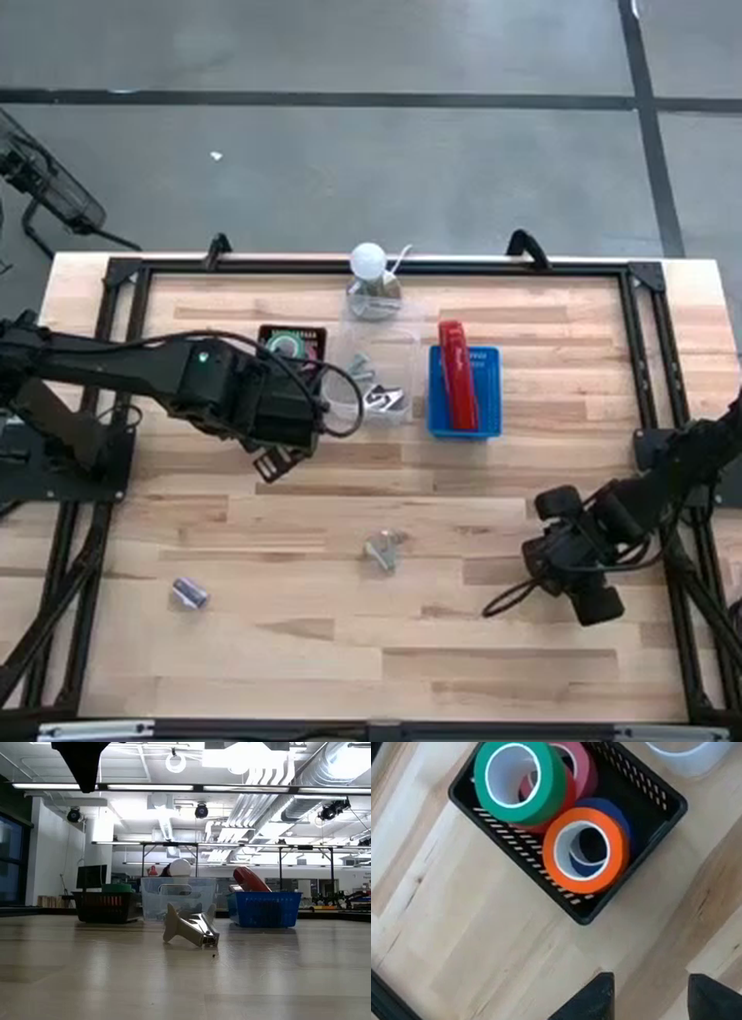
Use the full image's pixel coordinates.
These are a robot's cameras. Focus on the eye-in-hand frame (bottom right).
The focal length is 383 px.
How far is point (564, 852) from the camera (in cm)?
29.0
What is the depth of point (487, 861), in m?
0.35
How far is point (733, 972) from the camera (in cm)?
30.4
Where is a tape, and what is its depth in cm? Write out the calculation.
Location: (544, 796)
Edges: (478, 800), (561, 759)
Size in pixels = √((561 − 478)² + (800 − 759)²) = 93 px
Real size ≈ 6.4 cm
Distance from the camera = focal length × real size ÷ size in pixels = 383 × 6.4 ÷ 93 = 26.4 cm
